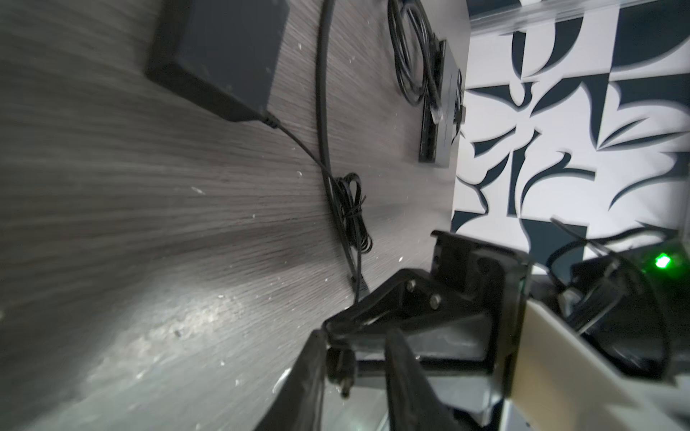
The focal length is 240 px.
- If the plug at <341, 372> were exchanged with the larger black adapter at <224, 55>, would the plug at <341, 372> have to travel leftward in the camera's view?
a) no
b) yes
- b
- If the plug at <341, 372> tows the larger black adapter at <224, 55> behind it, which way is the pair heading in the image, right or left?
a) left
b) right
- b
